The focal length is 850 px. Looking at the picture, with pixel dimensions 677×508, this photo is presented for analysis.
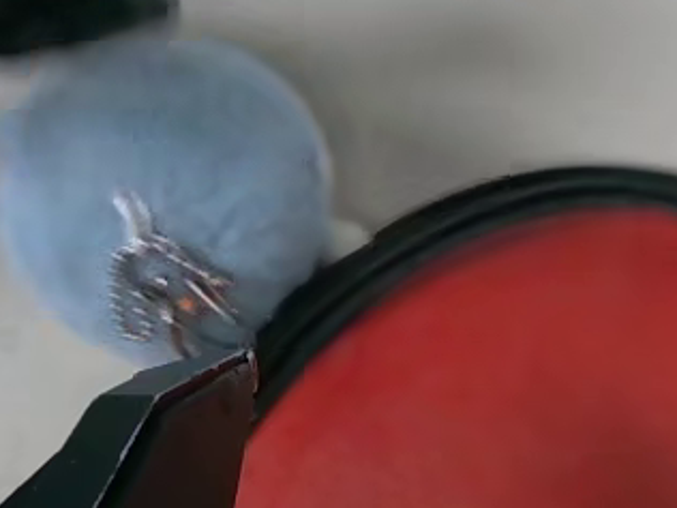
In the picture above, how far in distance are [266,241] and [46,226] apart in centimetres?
4.3

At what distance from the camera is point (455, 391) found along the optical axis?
0.179 meters

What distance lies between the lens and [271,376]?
0.604ft

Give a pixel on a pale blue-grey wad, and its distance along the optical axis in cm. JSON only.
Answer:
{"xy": [166, 213], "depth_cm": 17.3}

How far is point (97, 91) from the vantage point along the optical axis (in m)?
0.179

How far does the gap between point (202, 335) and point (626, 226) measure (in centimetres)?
9.7

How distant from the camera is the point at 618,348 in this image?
17.4 centimetres

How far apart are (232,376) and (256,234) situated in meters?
0.081

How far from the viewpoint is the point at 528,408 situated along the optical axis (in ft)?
0.566

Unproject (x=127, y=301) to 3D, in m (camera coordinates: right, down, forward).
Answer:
(-0.042, 0.010, 0.175)

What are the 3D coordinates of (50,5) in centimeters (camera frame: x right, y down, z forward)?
(-4.3, -3.8, 13.4)

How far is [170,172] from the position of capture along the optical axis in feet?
0.568

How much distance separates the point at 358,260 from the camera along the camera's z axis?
0.640ft

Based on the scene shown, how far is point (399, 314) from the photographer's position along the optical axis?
19.2cm

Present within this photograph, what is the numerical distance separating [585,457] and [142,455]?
0.373 feet
